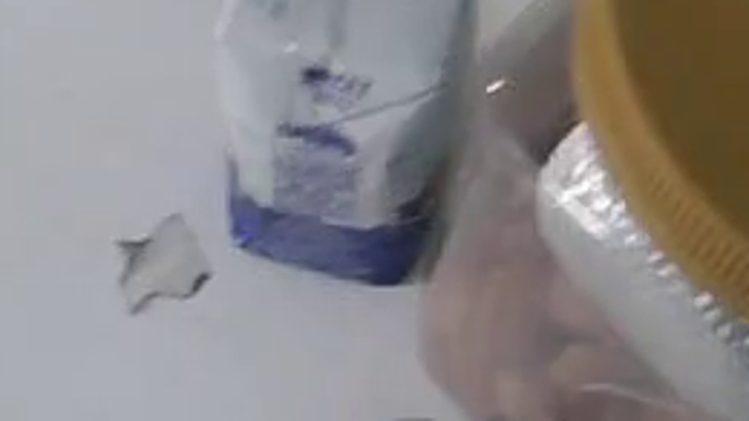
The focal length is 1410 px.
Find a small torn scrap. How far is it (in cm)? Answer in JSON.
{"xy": [162, 269], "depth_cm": 33.7}
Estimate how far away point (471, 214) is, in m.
0.261
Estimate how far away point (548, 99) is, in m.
0.224
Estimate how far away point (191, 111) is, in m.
0.356
